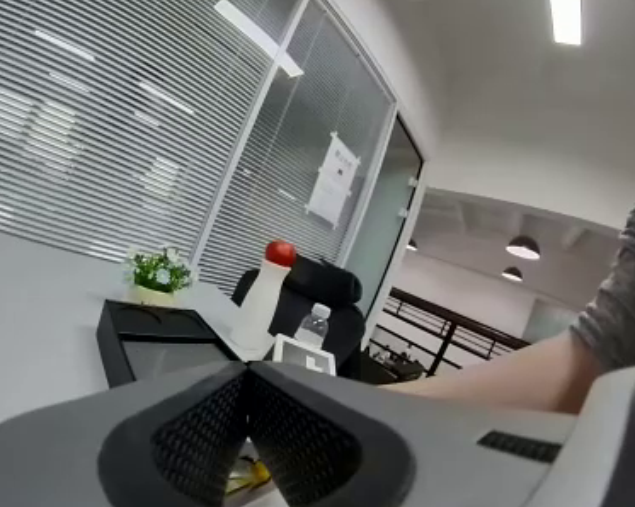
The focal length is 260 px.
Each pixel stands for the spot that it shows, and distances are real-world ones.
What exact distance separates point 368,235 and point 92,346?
6.994ft

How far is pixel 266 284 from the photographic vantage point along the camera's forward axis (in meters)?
0.657

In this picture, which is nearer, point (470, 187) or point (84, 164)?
point (84, 164)

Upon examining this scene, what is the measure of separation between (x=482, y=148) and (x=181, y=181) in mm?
2866

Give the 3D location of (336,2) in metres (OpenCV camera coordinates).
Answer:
(0.206, -1.462, 1.153)

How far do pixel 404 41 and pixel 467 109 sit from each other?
4.123 ft

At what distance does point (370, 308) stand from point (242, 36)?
2541 millimetres

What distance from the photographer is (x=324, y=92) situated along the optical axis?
1.322 m

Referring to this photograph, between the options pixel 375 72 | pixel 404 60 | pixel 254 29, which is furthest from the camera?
pixel 404 60

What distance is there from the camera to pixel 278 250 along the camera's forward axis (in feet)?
2.143

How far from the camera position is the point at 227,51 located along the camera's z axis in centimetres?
83.4

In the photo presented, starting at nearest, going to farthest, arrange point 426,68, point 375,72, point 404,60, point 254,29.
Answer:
point 254,29 → point 375,72 → point 404,60 → point 426,68

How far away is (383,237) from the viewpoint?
251.1 cm

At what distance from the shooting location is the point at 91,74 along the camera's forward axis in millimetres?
499

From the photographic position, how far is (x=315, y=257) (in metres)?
1.681

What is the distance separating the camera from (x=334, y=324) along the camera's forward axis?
96.2 centimetres

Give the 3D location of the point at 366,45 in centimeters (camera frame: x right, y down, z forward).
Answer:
(40.3, -136.3, 144.1)

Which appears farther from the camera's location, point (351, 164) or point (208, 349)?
point (351, 164)

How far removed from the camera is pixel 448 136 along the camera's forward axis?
2676mm

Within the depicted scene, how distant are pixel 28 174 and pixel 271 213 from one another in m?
1.052

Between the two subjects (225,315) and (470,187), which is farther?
(470,187)

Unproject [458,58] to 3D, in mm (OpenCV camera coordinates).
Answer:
(1723, -2104, 2402)

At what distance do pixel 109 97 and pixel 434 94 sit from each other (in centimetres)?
294.3
